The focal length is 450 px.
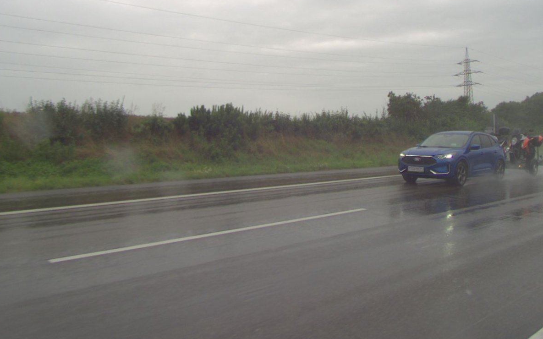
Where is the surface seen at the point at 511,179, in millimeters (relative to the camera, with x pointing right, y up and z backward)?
(8049, -293, -15600)

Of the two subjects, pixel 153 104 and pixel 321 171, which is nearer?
pixel 321 171

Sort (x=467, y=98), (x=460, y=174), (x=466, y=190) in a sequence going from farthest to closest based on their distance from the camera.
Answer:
(x=467, y=98)
(x=460, y=174)
(x=466, y=190)

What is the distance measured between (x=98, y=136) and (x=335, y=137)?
14.0 m

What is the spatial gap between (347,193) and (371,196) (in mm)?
674

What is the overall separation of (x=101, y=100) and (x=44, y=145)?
4843mm

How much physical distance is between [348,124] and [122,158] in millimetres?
15608

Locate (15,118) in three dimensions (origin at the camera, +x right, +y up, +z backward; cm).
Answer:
(-1019, 193, -1777)

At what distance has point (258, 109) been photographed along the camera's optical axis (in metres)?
25.2

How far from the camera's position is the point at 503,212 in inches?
344

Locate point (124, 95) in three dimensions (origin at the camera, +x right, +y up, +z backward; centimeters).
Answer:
(-628, 302, -1909)

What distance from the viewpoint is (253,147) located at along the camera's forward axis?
22010mm

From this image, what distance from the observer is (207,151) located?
65.4ft

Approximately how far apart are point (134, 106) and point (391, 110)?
2049 centimetres

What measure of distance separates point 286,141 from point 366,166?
466 centimetres

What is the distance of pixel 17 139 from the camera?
1605 centimetres

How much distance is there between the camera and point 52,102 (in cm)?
1896

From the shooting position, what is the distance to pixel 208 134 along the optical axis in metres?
21.9

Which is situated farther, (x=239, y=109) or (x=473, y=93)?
(x=473, y=93)

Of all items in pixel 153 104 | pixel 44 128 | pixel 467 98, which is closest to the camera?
pixel 44 128

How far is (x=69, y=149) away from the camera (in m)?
16.0

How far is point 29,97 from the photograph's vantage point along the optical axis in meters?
16.7

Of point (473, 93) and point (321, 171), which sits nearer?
point (321, 171)
